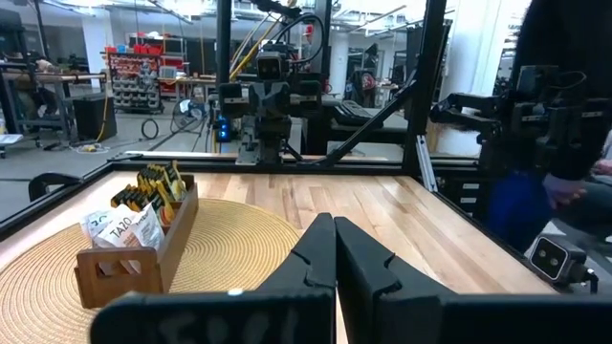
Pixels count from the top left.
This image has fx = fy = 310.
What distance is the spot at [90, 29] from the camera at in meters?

3.65

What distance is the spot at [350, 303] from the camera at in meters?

0.08

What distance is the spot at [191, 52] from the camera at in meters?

3.87

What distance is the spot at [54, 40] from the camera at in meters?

3.57

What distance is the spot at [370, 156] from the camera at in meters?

0.69

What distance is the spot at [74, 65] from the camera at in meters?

3.70

